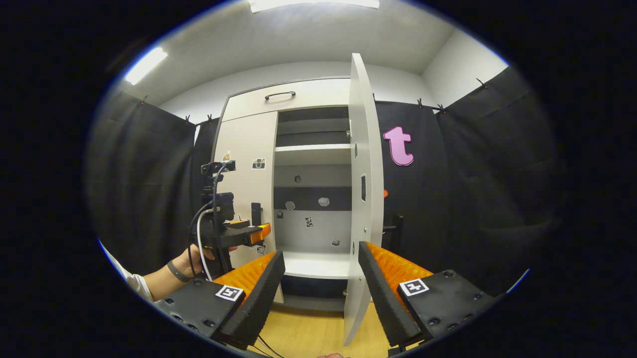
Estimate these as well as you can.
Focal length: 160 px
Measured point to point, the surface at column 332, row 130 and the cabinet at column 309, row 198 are 37.5cm apart.
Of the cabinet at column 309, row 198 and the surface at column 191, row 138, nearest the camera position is the cabinet at column 309, row 198.
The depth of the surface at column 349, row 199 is 70.0cm.
